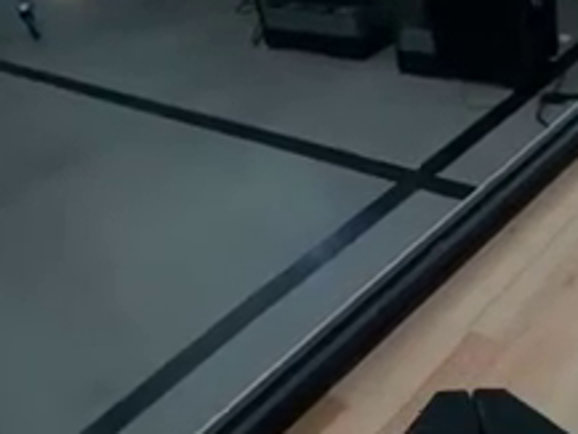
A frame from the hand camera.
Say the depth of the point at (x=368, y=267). Looks like 6.5 feet.
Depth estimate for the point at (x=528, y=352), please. 1.4 feet, roughly.
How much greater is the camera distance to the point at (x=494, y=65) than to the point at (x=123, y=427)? The point at (x=494, y=65) is farther by 3.0 feet.
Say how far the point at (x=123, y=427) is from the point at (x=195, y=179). My estimate is 3.1 feet.
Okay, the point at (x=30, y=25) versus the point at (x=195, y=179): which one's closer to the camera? The point at (x=195, y=179) is nearer.
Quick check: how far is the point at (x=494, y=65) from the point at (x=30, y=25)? Estimated: 7.0 feet.
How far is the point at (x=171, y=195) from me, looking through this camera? About 8.1 feet from the camera.
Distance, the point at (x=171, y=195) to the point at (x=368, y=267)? Roughly 2.4 feet.
